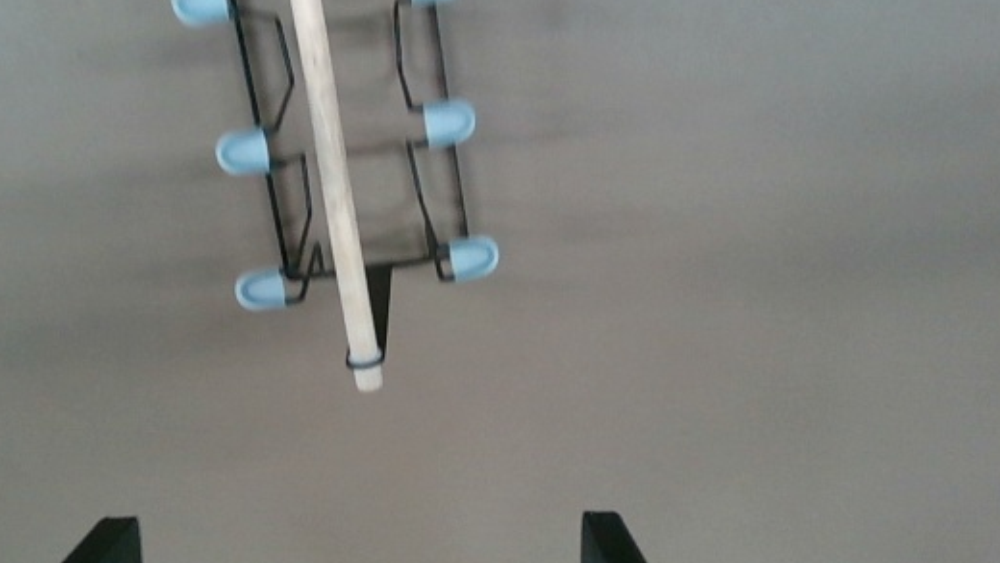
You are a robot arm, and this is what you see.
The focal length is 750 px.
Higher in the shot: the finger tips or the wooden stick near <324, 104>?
the wooden stick near <324, 104>
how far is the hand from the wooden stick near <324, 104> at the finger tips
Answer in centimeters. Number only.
21.1
